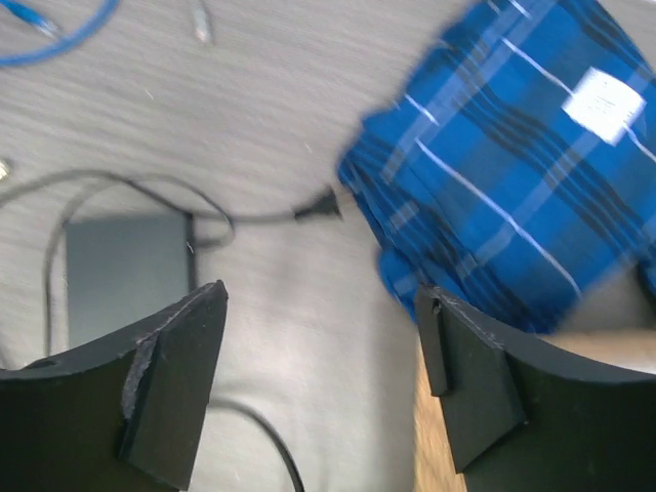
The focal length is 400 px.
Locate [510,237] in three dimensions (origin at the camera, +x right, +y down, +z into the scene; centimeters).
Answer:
(15.7, -0.7, 34.5)

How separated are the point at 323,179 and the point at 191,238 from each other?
5.14 inches

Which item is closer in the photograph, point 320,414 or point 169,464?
point 169,464

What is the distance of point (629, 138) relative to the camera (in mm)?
349

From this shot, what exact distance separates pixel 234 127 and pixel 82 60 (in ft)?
0.50

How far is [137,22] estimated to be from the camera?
37.7cm

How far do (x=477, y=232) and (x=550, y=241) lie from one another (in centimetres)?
6.7

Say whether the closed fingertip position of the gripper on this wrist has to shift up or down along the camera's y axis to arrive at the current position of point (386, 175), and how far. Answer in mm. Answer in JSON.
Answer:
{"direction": "up", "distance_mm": 78}

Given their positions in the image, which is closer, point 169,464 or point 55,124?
point 169,464

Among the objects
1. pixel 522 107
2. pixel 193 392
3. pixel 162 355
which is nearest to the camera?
pixel 162 355

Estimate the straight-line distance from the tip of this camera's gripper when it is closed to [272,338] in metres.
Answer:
0.23

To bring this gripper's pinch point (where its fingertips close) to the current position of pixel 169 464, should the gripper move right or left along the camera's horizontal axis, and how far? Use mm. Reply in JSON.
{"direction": "left", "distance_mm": 37}

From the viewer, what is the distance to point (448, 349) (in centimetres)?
11.7

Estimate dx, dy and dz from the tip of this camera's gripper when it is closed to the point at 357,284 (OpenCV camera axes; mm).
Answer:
(28, 18, 221)

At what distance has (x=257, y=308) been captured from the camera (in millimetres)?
362

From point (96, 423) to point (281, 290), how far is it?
0.30 meters

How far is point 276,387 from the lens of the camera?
35.7 centimetres

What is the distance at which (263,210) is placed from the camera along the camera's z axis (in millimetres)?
370

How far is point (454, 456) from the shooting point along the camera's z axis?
0.366 feet

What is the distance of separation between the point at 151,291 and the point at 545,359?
31.8cm

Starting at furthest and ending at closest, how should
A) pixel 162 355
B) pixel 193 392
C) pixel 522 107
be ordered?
pixel 522 107
pixel 193 392
pixel 162 355

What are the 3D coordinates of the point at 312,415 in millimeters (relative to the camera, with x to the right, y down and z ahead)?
(-16, 152, 357)

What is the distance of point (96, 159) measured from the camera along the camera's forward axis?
1.190ft

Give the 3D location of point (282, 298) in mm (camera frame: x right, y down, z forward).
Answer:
(-43, 48, 364)

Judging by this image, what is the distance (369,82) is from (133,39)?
0.744 feet

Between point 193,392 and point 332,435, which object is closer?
point 193,392

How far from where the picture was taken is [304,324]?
364 mm
